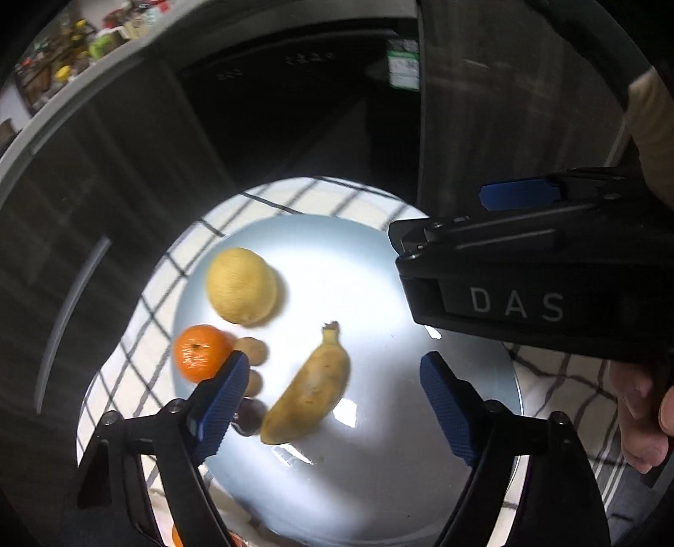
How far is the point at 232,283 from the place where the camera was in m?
0.170

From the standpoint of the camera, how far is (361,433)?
15.7 cm

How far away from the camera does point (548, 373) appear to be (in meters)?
0.145

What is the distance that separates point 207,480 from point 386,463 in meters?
0.150

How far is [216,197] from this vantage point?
2.513 ft

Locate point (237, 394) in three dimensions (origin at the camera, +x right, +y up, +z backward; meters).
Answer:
(-0.040, -0.045, -0.095)

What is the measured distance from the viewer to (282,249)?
0.759 feet

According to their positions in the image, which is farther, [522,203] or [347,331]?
[347,331]

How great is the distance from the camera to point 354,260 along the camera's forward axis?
213 millimetres

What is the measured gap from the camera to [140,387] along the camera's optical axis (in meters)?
0.201

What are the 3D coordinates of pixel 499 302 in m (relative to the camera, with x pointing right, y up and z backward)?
(0.035, -0.003, -0.047)

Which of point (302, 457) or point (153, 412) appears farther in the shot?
point (153, 412)

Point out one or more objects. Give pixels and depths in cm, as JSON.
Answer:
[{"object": "banana", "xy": [309, 389], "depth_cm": 15.2}, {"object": "lemon", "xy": [242, 286], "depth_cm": 17.2}, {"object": "plate", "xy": [379, 483], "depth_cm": 13.6}]

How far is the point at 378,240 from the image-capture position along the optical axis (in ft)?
0.666

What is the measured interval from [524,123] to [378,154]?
0.963 ft

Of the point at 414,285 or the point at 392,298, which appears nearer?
the point at 414,285

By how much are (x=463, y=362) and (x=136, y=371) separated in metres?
0.313

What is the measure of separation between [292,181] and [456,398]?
0.291 meters
